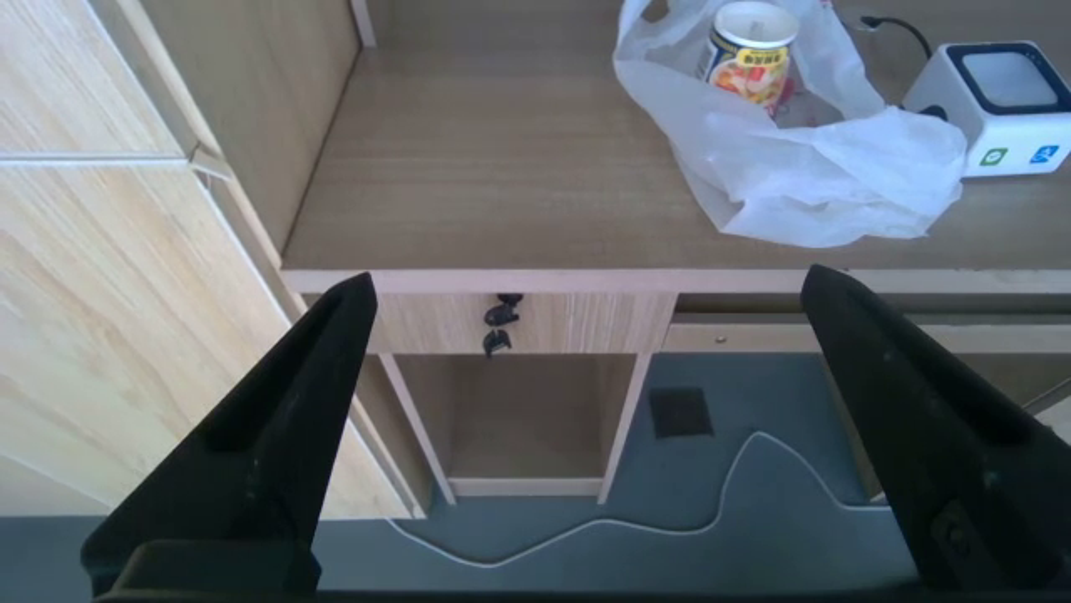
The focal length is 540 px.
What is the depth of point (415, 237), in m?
0.452
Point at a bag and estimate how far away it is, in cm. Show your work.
Position in the image: (834, 173)
Edge pixels: (658, 123), (949, 123)
Apparent span = 949 - 658 = 291 px
True span ≈ 20.9 cm
Depth = focal length · true span / apparent span = 540 · 20.9 / 291 = 38.8 cm
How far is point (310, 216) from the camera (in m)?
0.463
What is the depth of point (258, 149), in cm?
40.0
